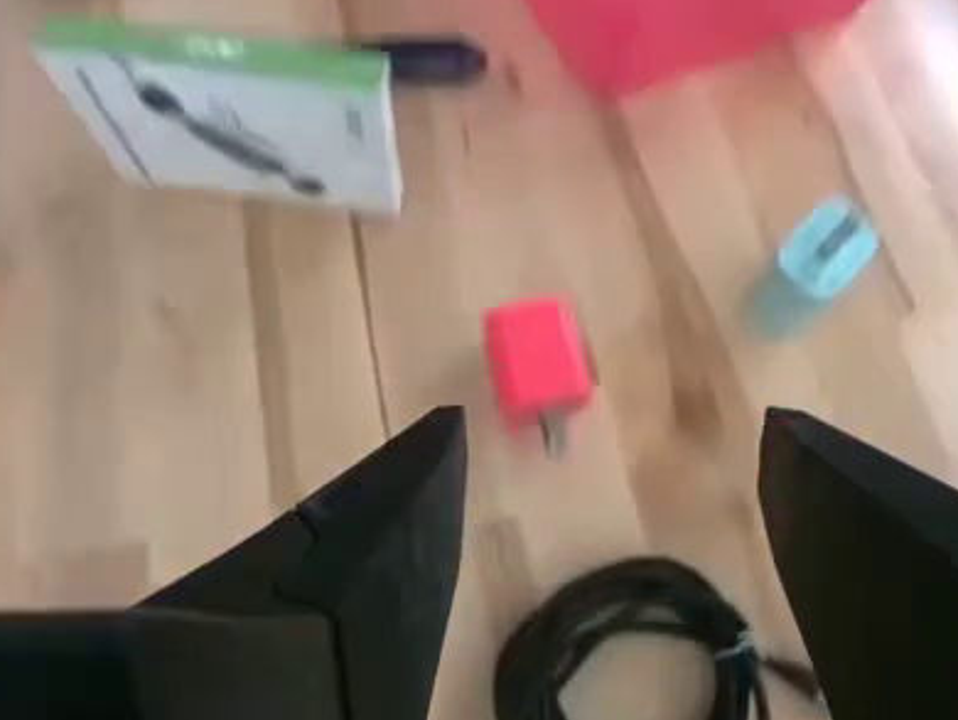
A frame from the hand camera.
Relative to the gripper, the pale teal cube located at (824, 249) is on the right.
Measured sideways from the fingers, the position of the pink cube located at (536, 357) is 2 cm to the left.
Depth-wise, along the approach, the pale teal cube located at (824, 249) lies in front of the fingers by 20 cm.
